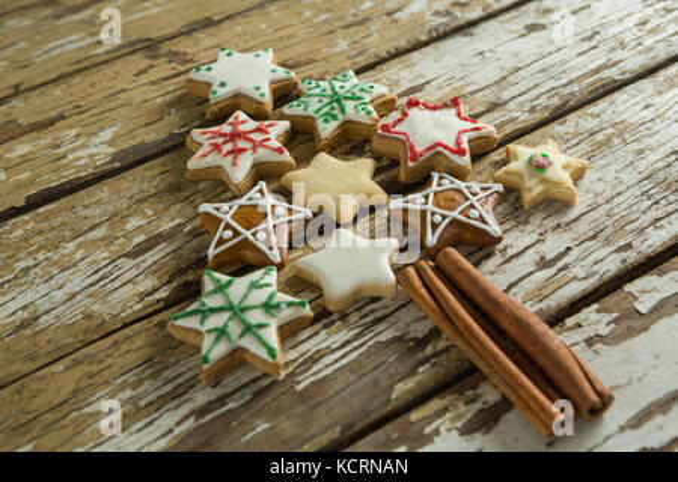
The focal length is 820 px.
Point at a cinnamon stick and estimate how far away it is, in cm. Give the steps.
Position in the image: (529, 336)
Edge pixels: (440, 252), (606, 408)
Size in pixels = √((606 − 440)² + (408 − 252)²) = 228 px
True size ≈ 7.9 cm
Depth = focal length × true size ÷ size in pixels = 820 × 7.9 ÷ 228 = 28.4 cm
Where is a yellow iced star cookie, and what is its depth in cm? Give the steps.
Position in the image: (336, 186)
Edge pixels: (282, 179), (384, 192)
Size in pixels = √((384 − 282)² + (192 − 179)²) = 103 px
True size ≈ 4.2 cm
Depth = focal length × true size ÷ size in pixels = 820 × 4.2 ÷ 103 = 33.4 cm
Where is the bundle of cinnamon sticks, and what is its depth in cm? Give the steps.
Position in the image: (505, 341)
Edge pixels: (416, 264), (594, 417)
Size in pixels = √((594 − 416)² + (417 − 264)²) = 235 px
True size ≈ 8.2 cm
Depth = focal length × true size ÷ size in pixels = 820 × 8.2 ÷ 235 = 28.6 cm
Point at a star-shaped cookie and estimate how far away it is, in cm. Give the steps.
Position in the image: (240, 323)
Edge pixels: (174, 335), (308, 308)
Size in pixels = √((308 − 174)² + (335 − 308)²) = 137 px
True size ≈ 4.9 cm
Depth = focal length × true size ÷ size in pixels = 820 × 4.9 ÷ 137 = 29.3 cm
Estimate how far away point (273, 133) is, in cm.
35.7
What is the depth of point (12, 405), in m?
0.293
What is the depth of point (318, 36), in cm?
42.2
